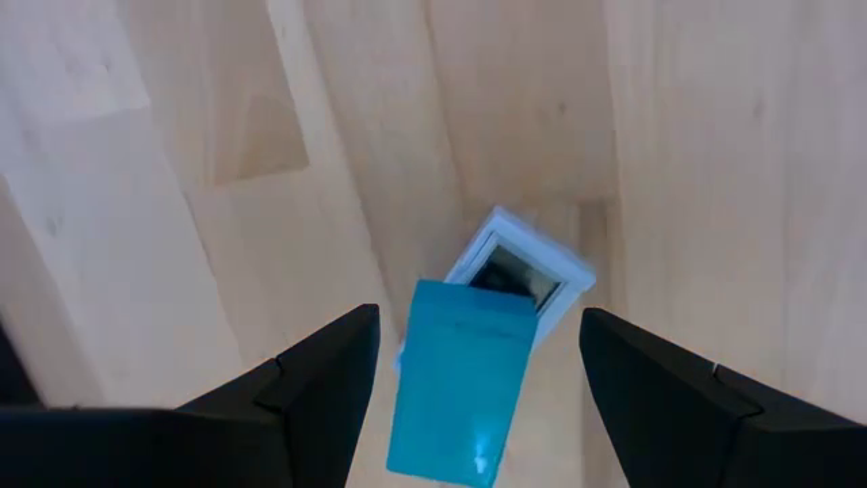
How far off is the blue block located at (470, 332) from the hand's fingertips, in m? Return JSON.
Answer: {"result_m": 0.003}
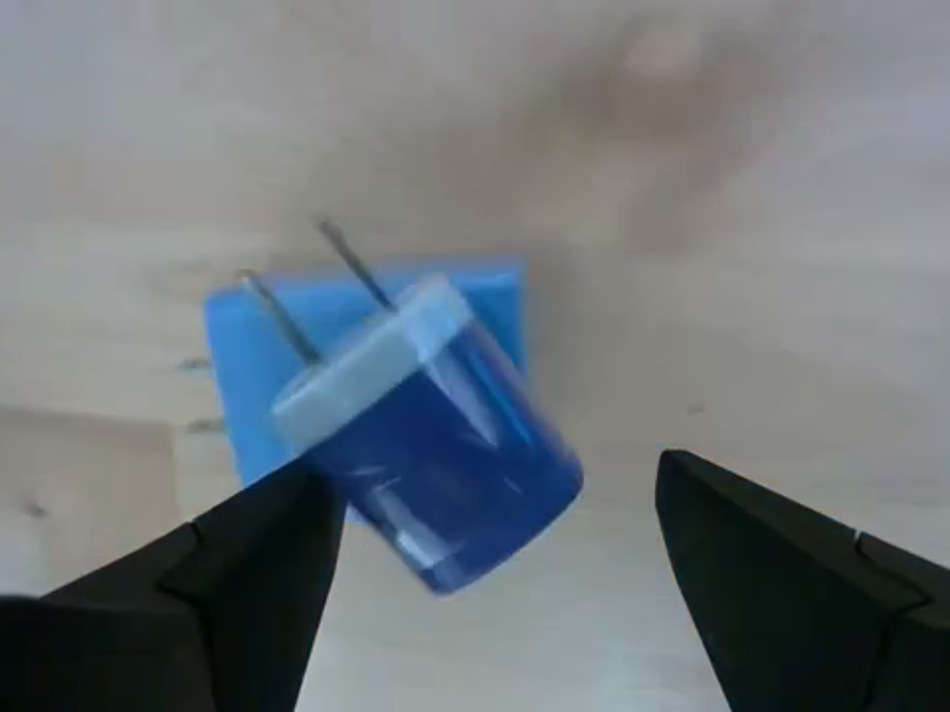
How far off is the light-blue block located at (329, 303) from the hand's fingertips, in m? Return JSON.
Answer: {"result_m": 0.046}
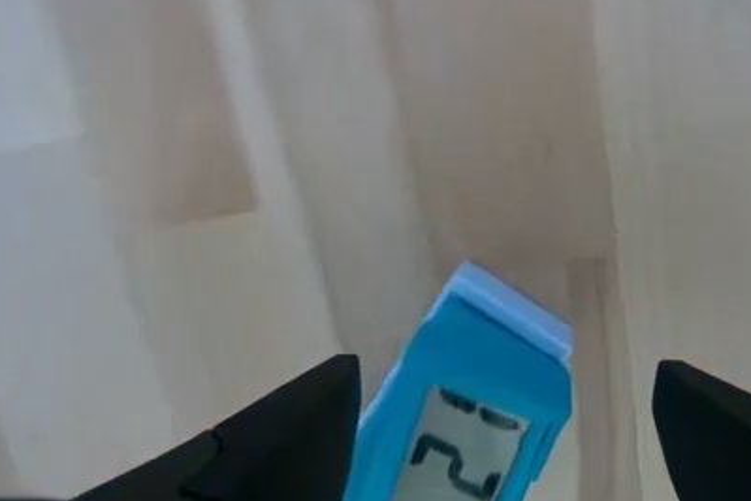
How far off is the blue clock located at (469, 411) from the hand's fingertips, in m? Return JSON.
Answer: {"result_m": 0.017}
